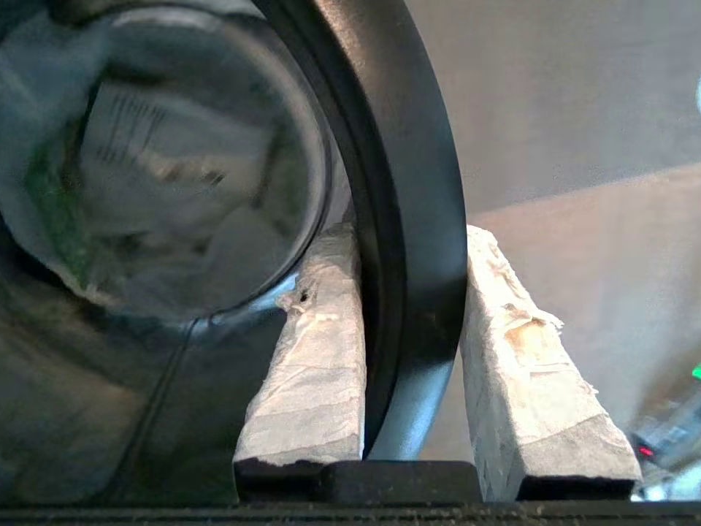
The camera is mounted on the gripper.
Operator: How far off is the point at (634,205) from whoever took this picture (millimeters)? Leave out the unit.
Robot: 818
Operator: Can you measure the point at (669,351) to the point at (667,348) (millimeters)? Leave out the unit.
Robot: 13
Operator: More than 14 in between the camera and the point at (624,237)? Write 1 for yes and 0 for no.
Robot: 1
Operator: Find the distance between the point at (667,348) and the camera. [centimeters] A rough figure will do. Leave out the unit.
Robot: 103
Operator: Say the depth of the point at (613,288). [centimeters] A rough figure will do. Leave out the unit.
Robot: 89
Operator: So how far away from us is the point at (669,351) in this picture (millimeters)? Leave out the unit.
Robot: 1032
